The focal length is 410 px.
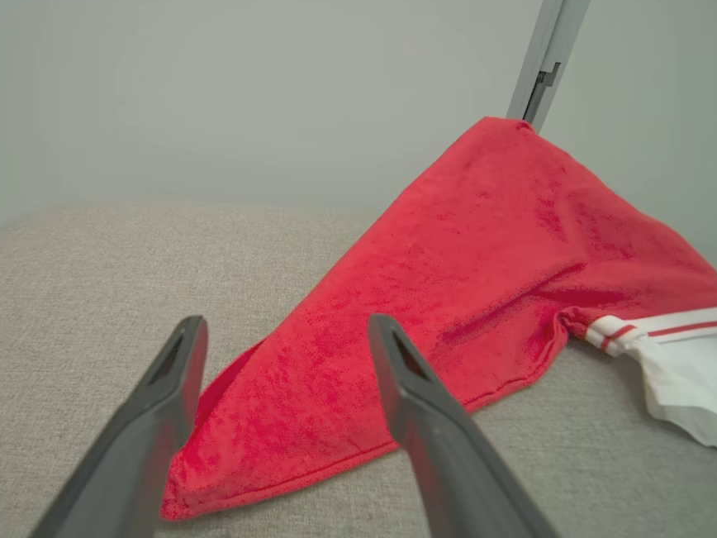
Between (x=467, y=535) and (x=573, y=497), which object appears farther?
(x=573, y=497)

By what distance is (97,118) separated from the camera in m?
0.597

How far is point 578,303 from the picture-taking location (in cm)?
28.4

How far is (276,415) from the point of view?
0.173 m

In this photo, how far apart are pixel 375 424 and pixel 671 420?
15.7cm

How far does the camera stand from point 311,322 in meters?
0.204

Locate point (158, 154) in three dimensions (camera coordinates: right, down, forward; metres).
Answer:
(-0.332, -0.191, 0.642)

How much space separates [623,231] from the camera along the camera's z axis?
29.5cm

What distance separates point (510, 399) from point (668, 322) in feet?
0.430

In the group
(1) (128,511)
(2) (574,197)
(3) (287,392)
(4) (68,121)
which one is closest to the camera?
(1) (128,511)

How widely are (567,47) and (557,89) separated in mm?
60

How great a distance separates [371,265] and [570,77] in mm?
615

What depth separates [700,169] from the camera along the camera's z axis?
2.554 feet

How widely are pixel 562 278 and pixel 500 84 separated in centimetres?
48.0

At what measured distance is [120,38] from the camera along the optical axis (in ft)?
1.777

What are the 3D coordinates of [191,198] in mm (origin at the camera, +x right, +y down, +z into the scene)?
(-295, -124, 691)

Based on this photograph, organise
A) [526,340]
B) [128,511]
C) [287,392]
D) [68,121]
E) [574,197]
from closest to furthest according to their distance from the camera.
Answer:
[128,511] → [287,392] → [526,340] → [574,197] → [68,121]

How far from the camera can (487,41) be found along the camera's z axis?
0.620 m

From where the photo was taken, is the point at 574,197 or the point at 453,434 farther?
the point at 574,197

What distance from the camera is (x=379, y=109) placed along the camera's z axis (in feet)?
2.138

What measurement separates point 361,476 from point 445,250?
13.3 cm

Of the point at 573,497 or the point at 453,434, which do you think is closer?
the point at 453,434

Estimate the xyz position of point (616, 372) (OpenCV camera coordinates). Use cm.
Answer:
(15.2, 6.1, 26.3)
